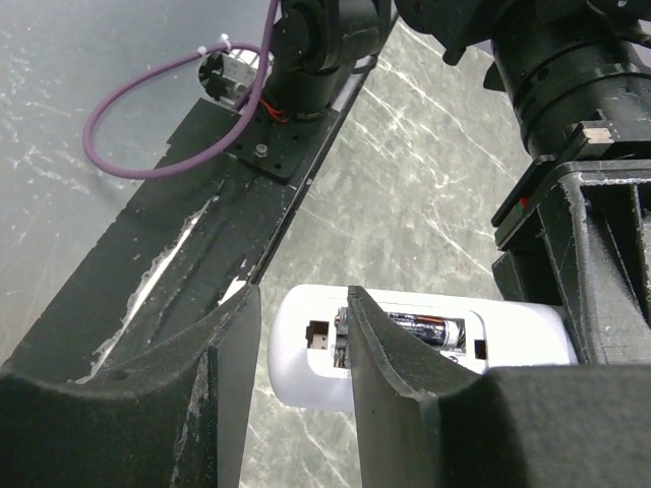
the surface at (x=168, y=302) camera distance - 33.5 cm
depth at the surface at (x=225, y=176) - 39.5 cm
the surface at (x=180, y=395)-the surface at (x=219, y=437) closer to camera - the surface at (x=180, y=395)
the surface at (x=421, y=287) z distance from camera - 40.2 cm
